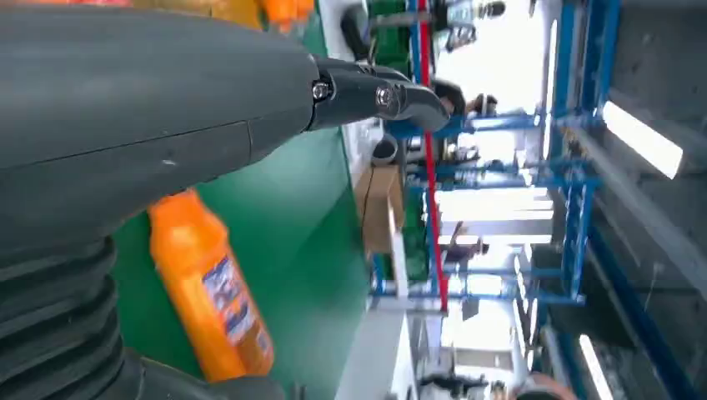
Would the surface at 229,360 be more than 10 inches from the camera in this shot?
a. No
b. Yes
b
